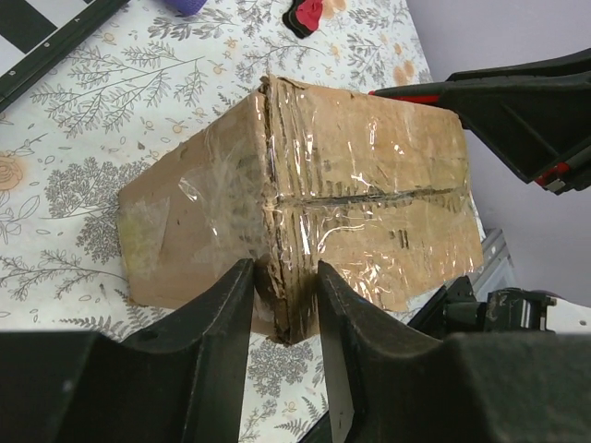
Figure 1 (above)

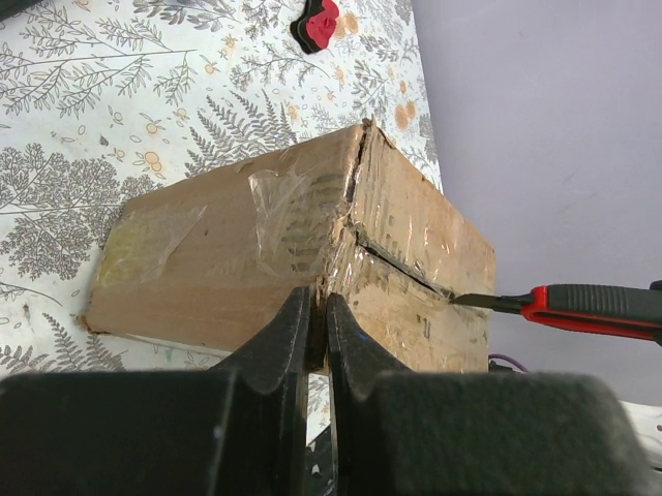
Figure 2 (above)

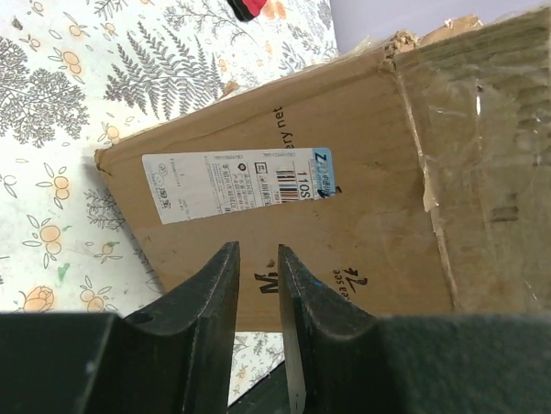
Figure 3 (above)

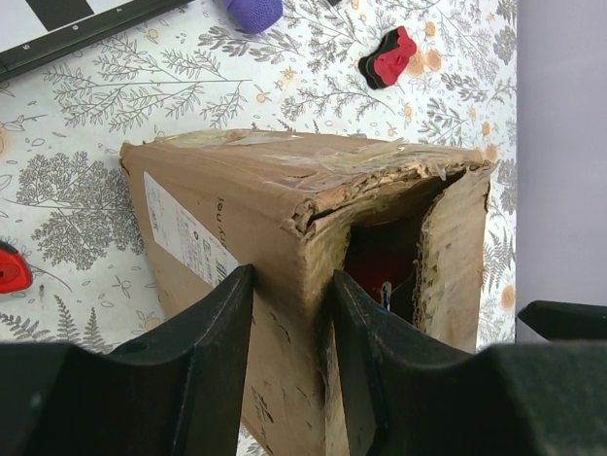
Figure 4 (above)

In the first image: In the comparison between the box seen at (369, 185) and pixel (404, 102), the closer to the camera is the box seen at (369, 185).
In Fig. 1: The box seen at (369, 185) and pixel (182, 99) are 0.258 m apart.
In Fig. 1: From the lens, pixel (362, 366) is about 0.061 m away.
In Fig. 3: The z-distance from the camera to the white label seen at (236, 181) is 0.218 m.
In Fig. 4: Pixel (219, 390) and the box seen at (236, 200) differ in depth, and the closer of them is pixel (219, 390).
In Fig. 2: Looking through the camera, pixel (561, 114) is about 0.642 m away.
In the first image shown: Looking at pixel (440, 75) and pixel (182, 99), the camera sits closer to pixel (182, 99).
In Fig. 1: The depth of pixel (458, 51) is 0.673 m.
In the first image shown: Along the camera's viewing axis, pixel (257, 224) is 0.140 m out.
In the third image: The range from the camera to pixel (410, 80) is 0.151 m.
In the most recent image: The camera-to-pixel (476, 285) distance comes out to 0.182 m.
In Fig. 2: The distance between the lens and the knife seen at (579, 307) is 0.193 m.
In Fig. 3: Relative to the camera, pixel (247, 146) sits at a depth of 0.203 m.
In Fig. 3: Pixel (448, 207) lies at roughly 0.167 m from the camera.
